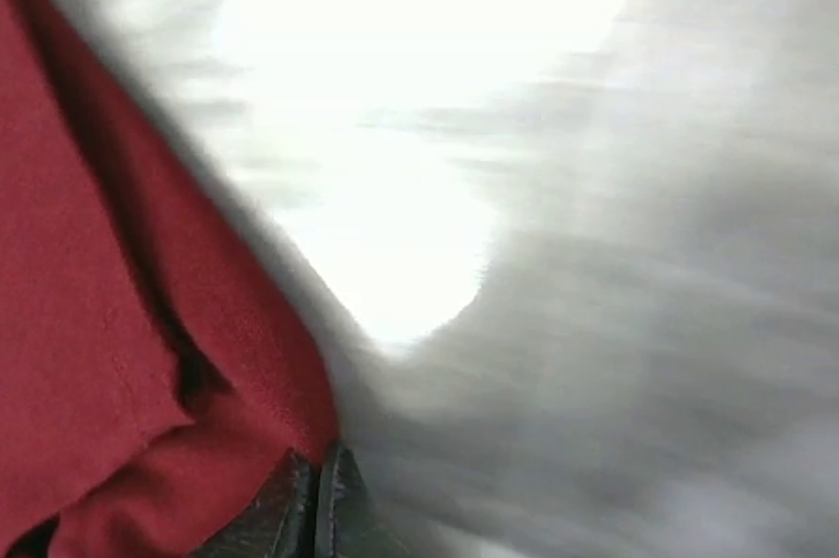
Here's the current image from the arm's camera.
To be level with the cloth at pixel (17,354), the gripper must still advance 3 centimetres.
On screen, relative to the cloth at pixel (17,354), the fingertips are lower.
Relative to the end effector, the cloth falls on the left.
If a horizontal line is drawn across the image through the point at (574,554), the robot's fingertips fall above it.
